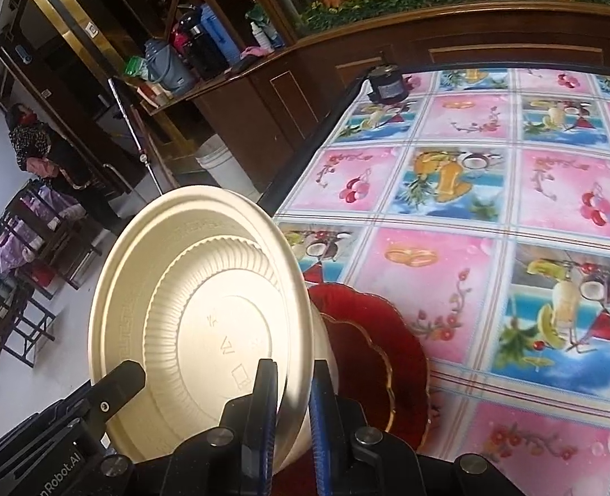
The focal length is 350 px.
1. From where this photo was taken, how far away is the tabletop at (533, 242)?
approx. 10.7 in
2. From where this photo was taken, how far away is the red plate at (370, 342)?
approx. 10.0 in
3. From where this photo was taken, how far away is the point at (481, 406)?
approx. 8.2 in
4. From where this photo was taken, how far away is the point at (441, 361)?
approx. 9.7 in
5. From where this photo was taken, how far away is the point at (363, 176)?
approx. 17.6 in
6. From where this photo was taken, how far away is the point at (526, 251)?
approx. 10.6 in
